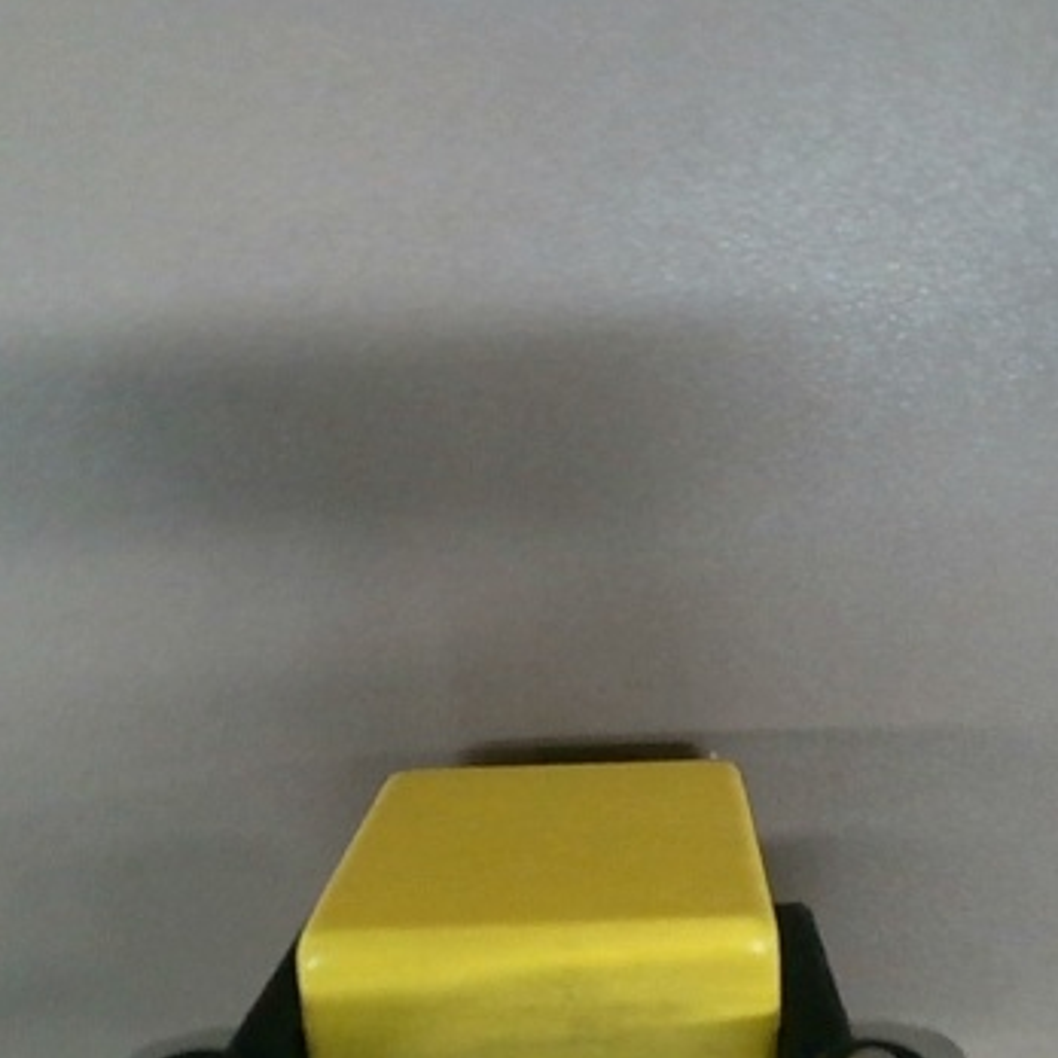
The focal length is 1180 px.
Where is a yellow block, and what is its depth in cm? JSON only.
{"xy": [541, 955], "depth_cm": 12.4}
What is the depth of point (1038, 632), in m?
0.173
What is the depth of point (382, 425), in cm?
16.8
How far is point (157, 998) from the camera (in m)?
0.182
